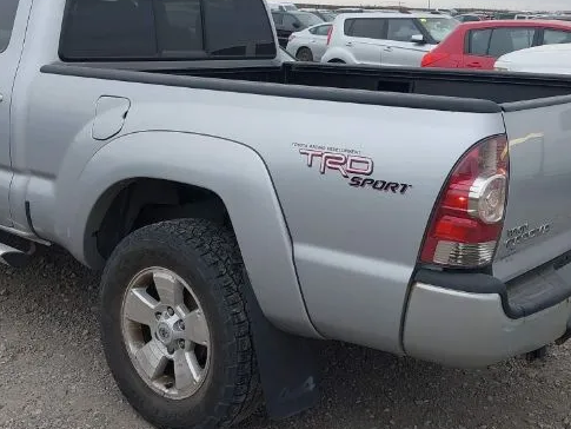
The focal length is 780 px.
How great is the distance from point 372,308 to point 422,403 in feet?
3.95

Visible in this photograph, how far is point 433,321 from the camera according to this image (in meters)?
2.33

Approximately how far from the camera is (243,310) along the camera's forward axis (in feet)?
9.06

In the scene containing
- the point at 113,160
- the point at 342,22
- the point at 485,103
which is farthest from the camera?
the point at 342,22

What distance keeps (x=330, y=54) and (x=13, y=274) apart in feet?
35.9

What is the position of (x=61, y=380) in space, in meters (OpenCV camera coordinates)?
(-1.01, 0.75, 3.53)

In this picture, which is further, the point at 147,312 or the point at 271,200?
the point at 147,312

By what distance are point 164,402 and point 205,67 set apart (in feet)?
6.12

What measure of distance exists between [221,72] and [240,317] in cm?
184

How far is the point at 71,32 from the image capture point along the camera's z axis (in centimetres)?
353

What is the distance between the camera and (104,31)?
369cm

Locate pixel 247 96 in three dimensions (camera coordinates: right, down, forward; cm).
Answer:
(-13, -41, 270)

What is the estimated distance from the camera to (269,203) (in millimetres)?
2555

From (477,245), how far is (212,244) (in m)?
0.97

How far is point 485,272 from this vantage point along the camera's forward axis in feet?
7.68

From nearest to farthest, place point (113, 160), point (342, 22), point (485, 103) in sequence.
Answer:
point (485, 103) → point (113, 160) → point (342, 22)

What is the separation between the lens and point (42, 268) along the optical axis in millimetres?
4826

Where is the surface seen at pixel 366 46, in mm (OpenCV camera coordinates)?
(1512, -3135, 14568)

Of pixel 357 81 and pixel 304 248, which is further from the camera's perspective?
pixel 357 81

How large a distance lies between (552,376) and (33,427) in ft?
7.69

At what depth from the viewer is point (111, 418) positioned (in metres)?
3.23

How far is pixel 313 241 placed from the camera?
2.49m
